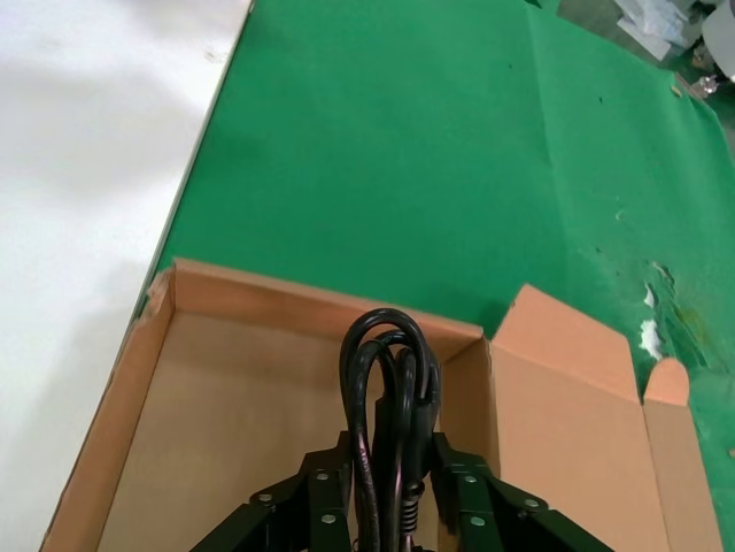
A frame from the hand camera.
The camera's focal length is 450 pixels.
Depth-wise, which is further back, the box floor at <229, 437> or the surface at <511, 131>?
The surface at <511, 131>.
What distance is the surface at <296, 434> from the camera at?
I'd estimate 25.0 centimeters.
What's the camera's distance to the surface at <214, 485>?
The depth is 22.5 centimeters.
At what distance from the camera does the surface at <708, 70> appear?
It's 238.3 centimeters away.
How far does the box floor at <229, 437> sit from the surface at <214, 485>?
approx 2.4 centimeters
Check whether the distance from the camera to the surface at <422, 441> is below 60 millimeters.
no
